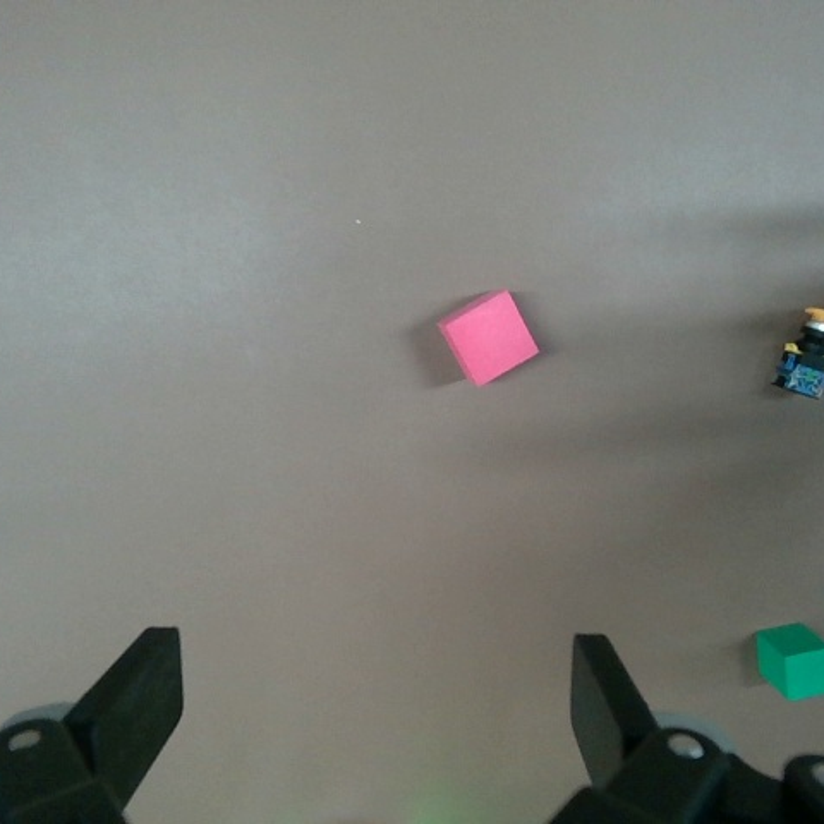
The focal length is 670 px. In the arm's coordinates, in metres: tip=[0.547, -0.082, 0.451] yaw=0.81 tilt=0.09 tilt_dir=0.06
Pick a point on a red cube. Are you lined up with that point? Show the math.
Red cube: pixel (484, 339)
Going straight down, the gripper lands at: (375, 414)
Gap right in the picture ≈ 0.092 m
Gap up in the picture ≈ 0.069 m
Picture right, in the arm's axes = (cos(yaw), sin(yaw)) = (cos(0.81), sin(0.81)) = (0.689, 0.724)
Picture up, in the arm's axes = (-sin(yaw), cos(yaw)) = (-0.724, 0.689)
Move = gap right × picture right + gap up × picture up = 0.092 × (0.689, 0.724) + 0.069 × (-0.724, 0.689) = (0.013, 0.114) m
New position = tip + move = (0.547, -0.082) + (0.013, 0.114) = (0.560, 0.032) m
Length of the move = √(0.013² + 0.114²) = 0.115 m
Lined up (within 0.02 m)? 0.115 ≥ 0.02, so no
